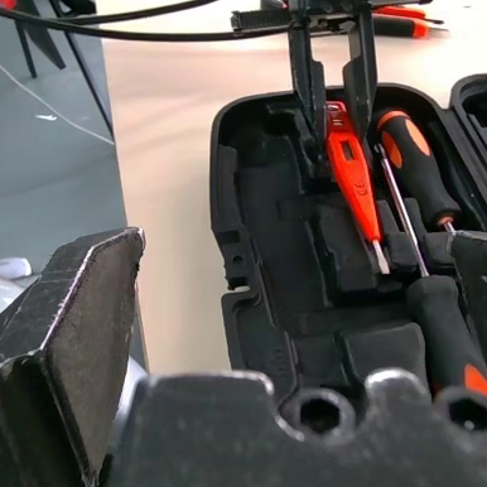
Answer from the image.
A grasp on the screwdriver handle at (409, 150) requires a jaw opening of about 2.3 centimeters.
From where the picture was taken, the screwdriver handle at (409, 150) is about 28.3 centimeters away.
